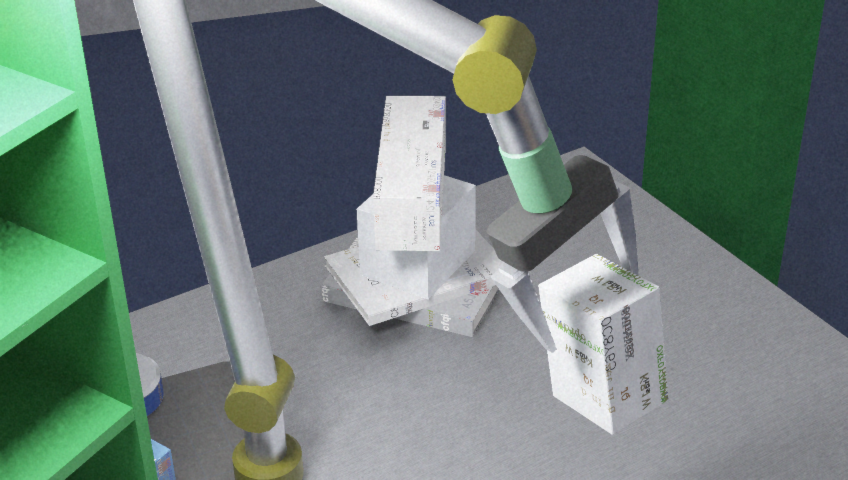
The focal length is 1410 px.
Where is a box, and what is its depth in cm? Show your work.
Pixel: (605, 342)
Opposite edges: (594, 255), (617, 430)
Size in the image = √((617 − 594)² + (430 − 255)²) = 177 px
Physical size ≈ 15.1 cm
Depth = focal length × physical size ÷ size in the image = 1410 × 15.1 ÷ 177 = 120.3 cm
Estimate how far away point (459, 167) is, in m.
3.150
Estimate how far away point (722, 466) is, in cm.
141.4
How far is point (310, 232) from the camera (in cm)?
295.5
